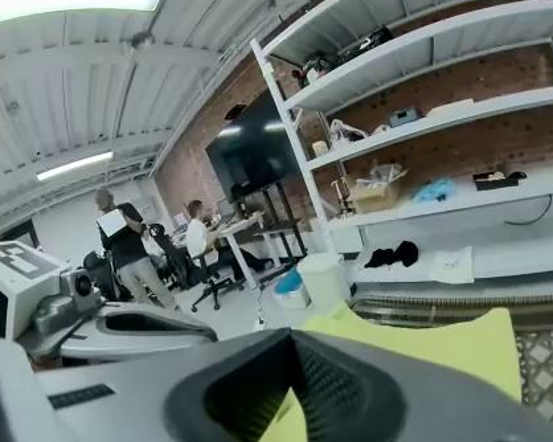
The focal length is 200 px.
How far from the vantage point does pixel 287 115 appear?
1.206 m

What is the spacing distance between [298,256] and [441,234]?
1555mm

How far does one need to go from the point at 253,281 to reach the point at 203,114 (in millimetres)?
2382

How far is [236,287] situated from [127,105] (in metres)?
2.858

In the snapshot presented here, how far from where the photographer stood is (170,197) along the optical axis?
434.6cm

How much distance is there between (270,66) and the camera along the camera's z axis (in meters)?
1.154

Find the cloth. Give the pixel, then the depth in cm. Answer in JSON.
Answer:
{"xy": [446, 346], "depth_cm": 18.3}

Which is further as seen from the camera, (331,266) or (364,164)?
(364,164)

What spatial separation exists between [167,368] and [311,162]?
1.261 m

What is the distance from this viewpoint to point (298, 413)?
0.628 feet

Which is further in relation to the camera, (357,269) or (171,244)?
(171,244)

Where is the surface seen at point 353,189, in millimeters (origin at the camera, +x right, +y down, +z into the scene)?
(467, -194, 1158)

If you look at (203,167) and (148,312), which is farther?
(203,167)

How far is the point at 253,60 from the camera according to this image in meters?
1.854

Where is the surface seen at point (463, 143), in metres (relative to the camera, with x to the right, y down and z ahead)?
(1.301, -0.578, 1.032)

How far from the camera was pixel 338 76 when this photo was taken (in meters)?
0.918

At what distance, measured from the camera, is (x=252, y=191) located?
196.7cm

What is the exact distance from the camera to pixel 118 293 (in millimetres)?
2399
